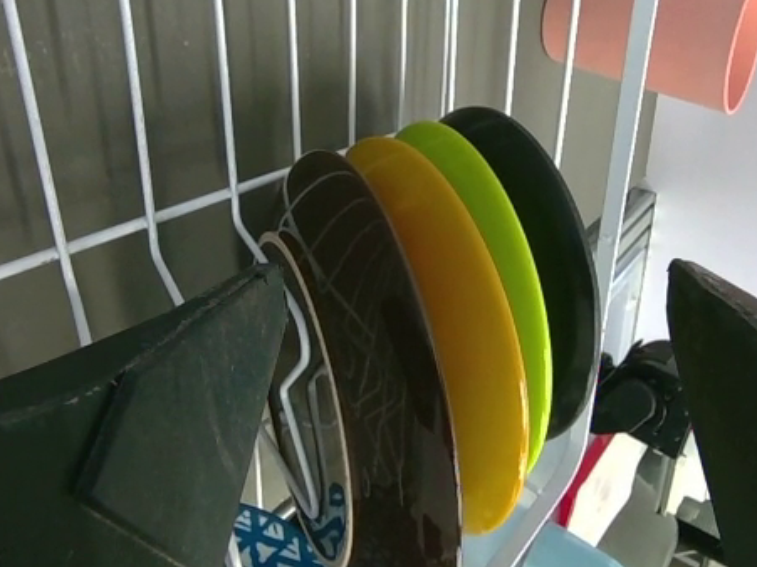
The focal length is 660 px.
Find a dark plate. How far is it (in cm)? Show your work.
Position in the image: (544, 203)
Edge pixels: (491, 109), (587, 396)
Span in pixels = √((587 − 491)² + (396 − 109)²) = 303 px
Physical span ≈ 11.7 cm
Depth = focal length × physical span / span in pixels = 660 × 11.7 / 303 = 25.5 cm
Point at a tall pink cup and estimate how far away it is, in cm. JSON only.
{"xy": [712, 10], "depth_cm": 37.3}
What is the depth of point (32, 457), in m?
0.067
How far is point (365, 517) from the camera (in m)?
0.176
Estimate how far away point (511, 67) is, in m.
0.400
